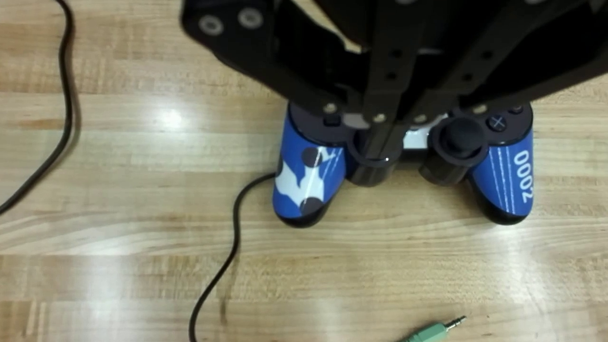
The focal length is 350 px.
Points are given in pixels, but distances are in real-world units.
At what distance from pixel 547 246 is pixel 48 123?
0.982 feet

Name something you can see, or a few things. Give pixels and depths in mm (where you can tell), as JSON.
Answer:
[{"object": "green plug", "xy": [430, 333]}, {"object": "gamepad", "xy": [503, 175], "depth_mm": 176}]

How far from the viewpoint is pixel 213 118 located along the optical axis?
213mm

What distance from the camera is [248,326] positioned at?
0.182 m

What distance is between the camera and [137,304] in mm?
182

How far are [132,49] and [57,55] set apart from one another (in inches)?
1.76

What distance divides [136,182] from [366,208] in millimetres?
132

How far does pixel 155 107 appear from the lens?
0.700 feet

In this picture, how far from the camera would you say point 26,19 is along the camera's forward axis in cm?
22.3

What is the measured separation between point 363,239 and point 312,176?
5.3cm

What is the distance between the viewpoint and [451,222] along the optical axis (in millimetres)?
200

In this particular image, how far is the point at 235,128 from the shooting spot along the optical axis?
8.34 inches

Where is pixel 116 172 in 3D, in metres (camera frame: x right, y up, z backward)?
(-0.108, 0.000, -0.200)

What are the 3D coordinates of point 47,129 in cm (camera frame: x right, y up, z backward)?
(-15.1, 2.6, -20.5)

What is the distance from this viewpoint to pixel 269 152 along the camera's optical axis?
208 mm
